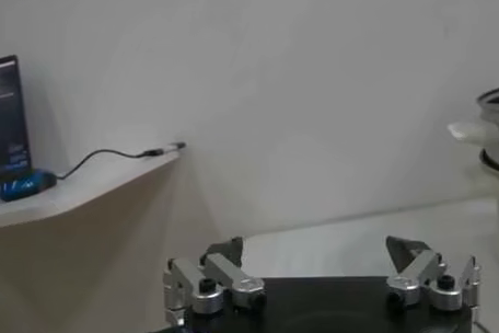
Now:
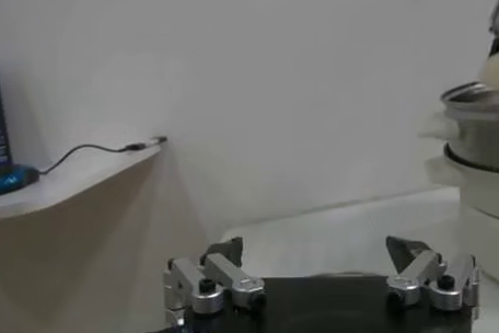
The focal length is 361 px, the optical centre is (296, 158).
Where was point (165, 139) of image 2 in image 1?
[184, 145]
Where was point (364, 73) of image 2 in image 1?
[390, 77]
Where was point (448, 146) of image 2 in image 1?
[484, 152]
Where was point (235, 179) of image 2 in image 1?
[254, 186]
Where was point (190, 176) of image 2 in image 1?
[208, 183]
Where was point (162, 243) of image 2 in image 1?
[178, 251]
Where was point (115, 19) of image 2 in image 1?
[135, 23]
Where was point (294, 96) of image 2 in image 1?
[316, 101]
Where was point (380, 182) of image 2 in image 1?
[405, 191]
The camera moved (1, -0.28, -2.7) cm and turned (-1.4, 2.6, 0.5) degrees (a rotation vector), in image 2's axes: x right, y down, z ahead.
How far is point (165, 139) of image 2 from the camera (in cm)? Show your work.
Match in image 1: (184, 145)
Lens distortion: small
Without the rotation = (184, 145) rotated by (1.4, -2.6, -0.5) degrees = (165, 137)
Parallax in y = 137 − 139 = -2 px, too small to triangulate
Estimated depth ≈ 75.8 cm
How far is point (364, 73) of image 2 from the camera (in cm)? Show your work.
Match in image 1: (390, 77)
Lens distortion: small
Without the rotation = (390, 77) rotated by (1.4, -2.6, -0.5) degrees = (372, 68)
Parallax in x = 372 − 364 = 8 px, too small to triangulate
Estimated depth ≈ 70.4 cm
